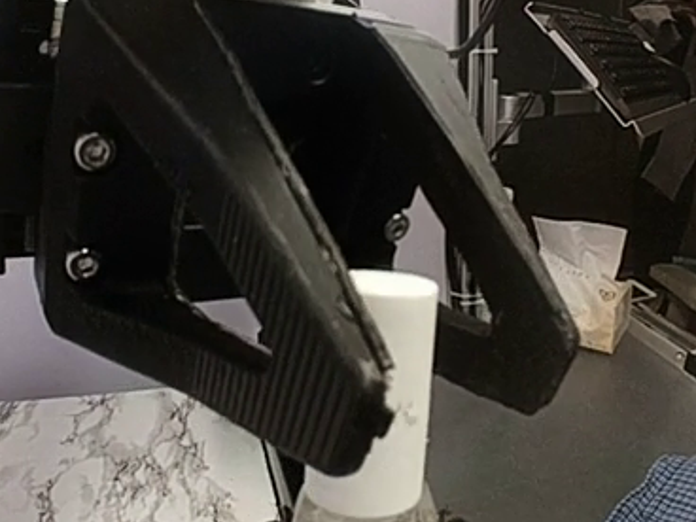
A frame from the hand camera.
Operator: Let me know the depth of the point at (464, 422). Answer in mm. Return JSON.
Robot: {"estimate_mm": 643}
Operator: How much distance separates the camera from the point at (653, 515) in mm? Return JSON.
Robot: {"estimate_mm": 471}
Operator: Given the point at (649, 407) and the point at (343, 333), return the one closer to the camera. Return JSON.
Robot: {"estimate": "point at (343, 333)"}
Operator: Depth estimate for the point at (647, 261), please. Answer in mm. Return JSON.
Robot: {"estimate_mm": 1361}
